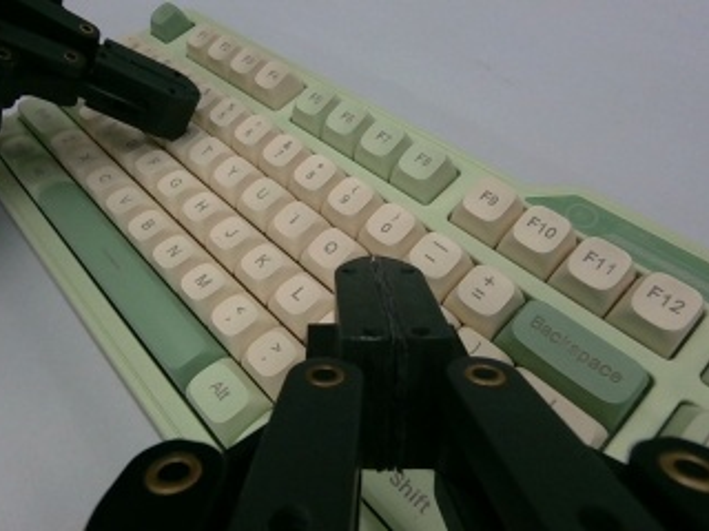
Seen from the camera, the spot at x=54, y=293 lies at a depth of 20 centimeters.
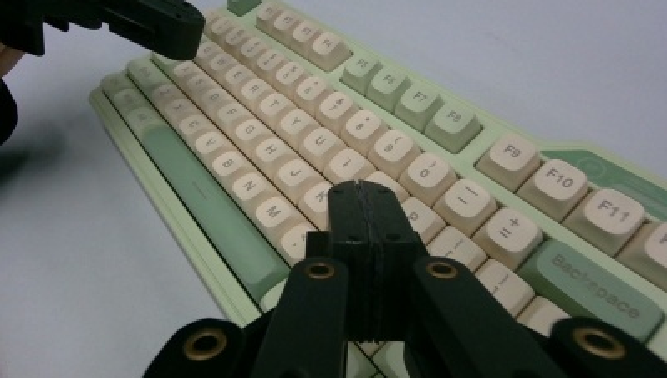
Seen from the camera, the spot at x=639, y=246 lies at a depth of 12 centimeters.
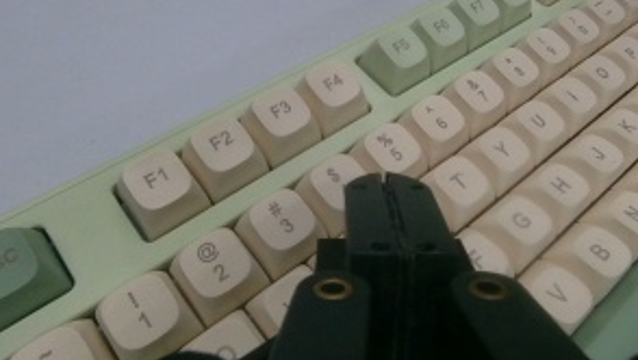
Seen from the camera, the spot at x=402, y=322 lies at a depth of 8 centimeters.
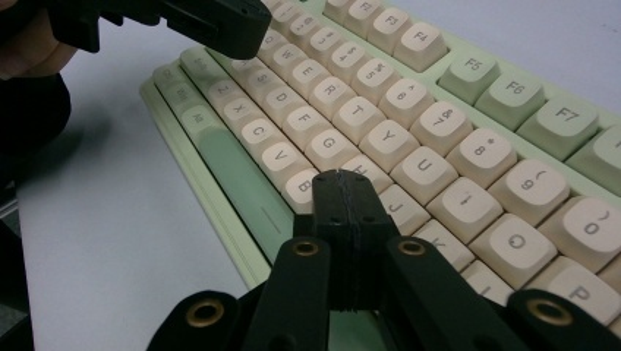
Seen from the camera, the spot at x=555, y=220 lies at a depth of 10 centimeters.
